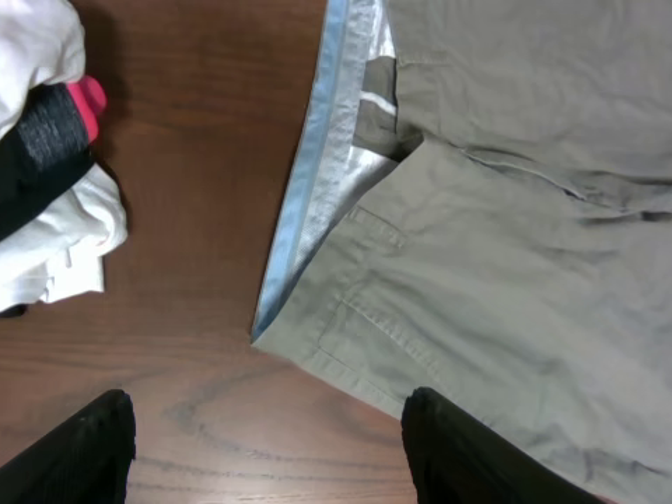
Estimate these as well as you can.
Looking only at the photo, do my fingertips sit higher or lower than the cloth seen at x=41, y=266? Lower.
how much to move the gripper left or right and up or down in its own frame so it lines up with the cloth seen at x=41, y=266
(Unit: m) Left: 0.153 m, down: 0.069 m.
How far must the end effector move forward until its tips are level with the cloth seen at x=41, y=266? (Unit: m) ~0.195 m.
